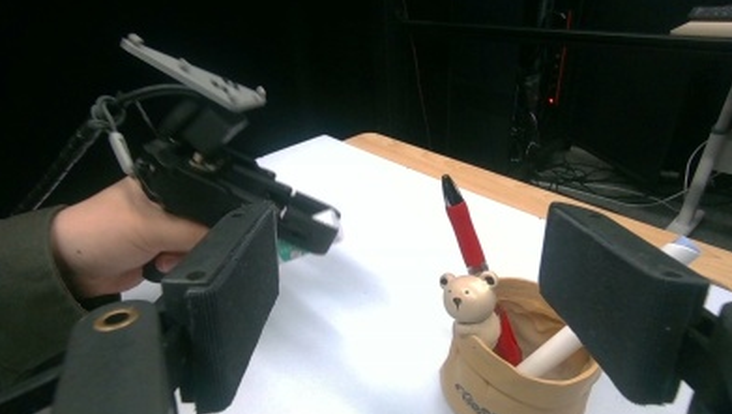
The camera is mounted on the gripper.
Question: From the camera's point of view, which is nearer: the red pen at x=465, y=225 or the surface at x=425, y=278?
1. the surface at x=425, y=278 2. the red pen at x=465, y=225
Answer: 2.

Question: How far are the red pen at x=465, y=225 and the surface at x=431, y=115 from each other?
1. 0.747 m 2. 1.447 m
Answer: 2.

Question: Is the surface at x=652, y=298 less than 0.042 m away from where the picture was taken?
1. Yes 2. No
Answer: 2.

